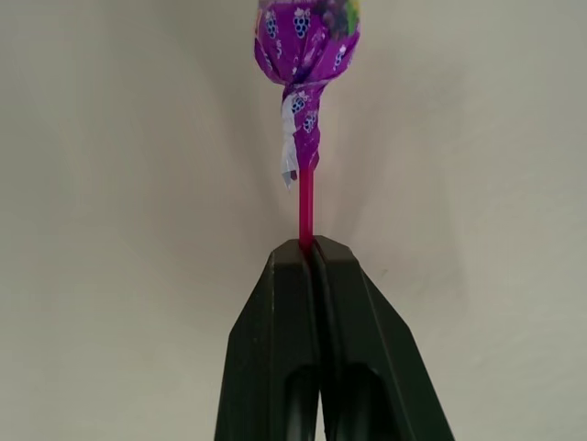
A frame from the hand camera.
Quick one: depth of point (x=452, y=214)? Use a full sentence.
From the lens, point (x=452, y=214) is about 10cm away.
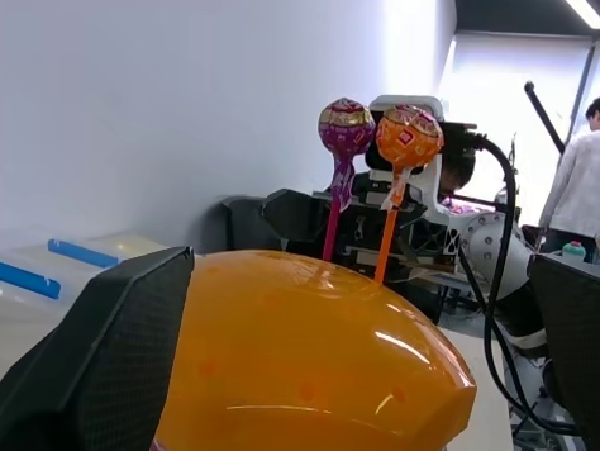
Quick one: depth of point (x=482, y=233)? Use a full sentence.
From the lens, point (x=482, y=233) is about 39cm away.
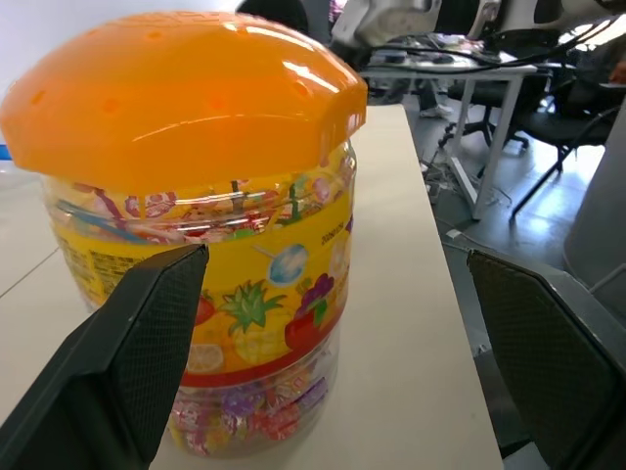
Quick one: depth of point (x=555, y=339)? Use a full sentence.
From the lens, point (x=555, y=339) is about 7cm away.
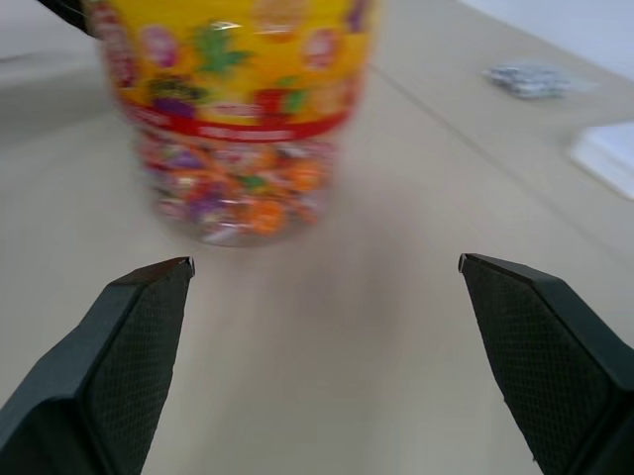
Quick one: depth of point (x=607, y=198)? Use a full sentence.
From the lens, point (x=607, y=198) is about 30cm away.
